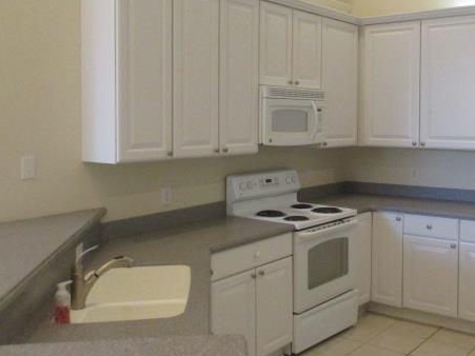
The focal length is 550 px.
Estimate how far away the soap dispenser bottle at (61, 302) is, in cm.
183.7
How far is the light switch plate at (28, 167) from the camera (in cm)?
265.8
